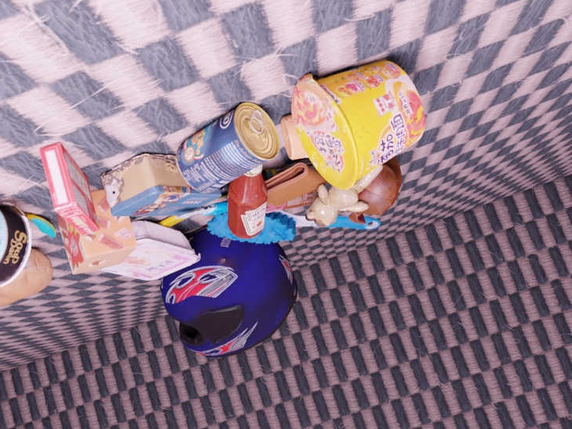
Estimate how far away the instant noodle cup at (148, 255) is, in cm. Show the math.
Edges: (101, 269), (199, 258)
Actual size across the view ≈ 17.9 cm
Size in the image = √((199 - 101)² + (269 - 258)²) = 99 px
Focal length ≈ 720 px
Distance = focal length · actual size / size in the image = 720 · 17.9 / 99 = 130.2 cm
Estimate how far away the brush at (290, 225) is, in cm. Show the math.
Edges: (210, 219), (375, 228)
Actual size across the view ≈ 30.5 cm
Size in the image = √((375 - 210)² + (228 - 219)²) = 165 px
Distance = focal length · actual size / size in the image = 720 · 30.5 / 165 = 133.1 cm
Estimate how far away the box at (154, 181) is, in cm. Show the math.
Edges: (127, 215), (221, 192)
Actual size across the view ≈ 13.3 cm
Size in the image = √((221 - 127)² + (215 - 192)²) = 97 px
Distance = focal length · actual size / size in the image = 720 · 13.3 / 97 = 98.7 cm
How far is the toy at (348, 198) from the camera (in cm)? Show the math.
Edges: (307, 218), (382, 165)
Actual size across the view ≈ 15.3 cm
Size in the image = √((382 - 307)² + (218 - 165)²) = 92 px
Distance = focal length · actual size / size in the image = 720 · 15.3 / 92 = 119.7 cm
